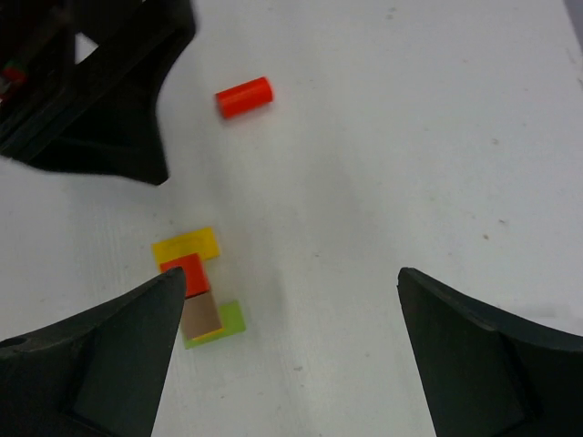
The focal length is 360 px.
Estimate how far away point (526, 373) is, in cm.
6.6
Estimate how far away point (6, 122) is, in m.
0.140
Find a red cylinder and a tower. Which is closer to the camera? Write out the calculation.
Red cylinder: pixel (243, 96), depth ≈ 32.5 cm
Tower: pixel (196, 292), depth ≈ 22.4 cm
Depths: 22.4 < 32.5
Closer: tower
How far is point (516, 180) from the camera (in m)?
0.377
